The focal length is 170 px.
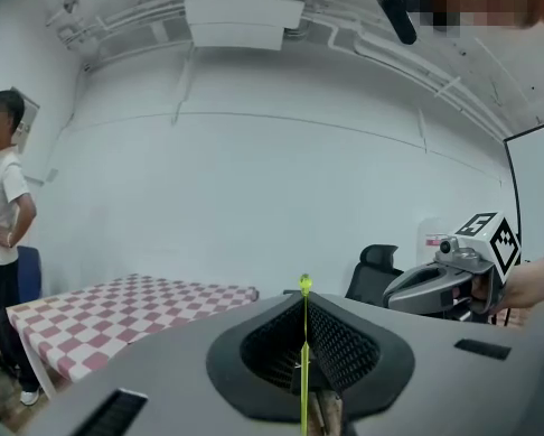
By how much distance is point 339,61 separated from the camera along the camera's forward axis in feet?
4.630

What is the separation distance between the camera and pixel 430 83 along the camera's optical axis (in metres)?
0.980

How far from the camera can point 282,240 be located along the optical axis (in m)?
1.251

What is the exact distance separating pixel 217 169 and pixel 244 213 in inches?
15.92

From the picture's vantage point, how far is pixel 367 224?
4.161ft

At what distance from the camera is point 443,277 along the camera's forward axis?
0.134 metres

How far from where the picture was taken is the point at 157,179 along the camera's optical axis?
1.277m

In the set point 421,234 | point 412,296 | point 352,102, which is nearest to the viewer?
point 412,296

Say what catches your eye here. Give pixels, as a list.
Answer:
- star stick (305,369)

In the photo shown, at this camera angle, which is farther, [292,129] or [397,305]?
[292,129]

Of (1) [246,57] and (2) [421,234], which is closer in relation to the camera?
(2) [421,234]

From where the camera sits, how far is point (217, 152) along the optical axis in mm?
1298

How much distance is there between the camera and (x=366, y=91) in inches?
54.45

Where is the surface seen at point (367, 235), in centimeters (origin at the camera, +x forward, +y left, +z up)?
(126.1, -79.1, -15.9)

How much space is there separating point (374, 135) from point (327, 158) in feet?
2.000

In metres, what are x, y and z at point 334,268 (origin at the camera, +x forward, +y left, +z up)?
(1.239, -0.476, -0.403)

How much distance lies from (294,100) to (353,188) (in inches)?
38.58

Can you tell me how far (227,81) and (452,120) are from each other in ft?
10.233
